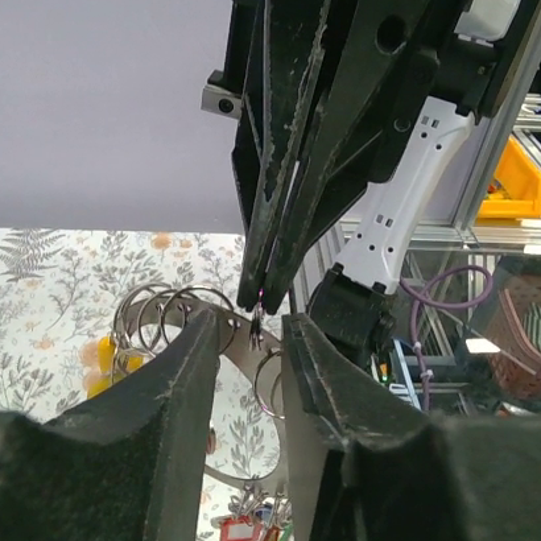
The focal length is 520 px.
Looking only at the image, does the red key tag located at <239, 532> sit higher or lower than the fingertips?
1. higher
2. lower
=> 2
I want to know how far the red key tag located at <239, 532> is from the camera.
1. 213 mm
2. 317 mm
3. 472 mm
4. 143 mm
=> 3
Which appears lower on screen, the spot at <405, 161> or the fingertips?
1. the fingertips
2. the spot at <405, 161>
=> 1
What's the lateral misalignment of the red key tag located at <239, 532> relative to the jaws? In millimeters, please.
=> left 15 mm
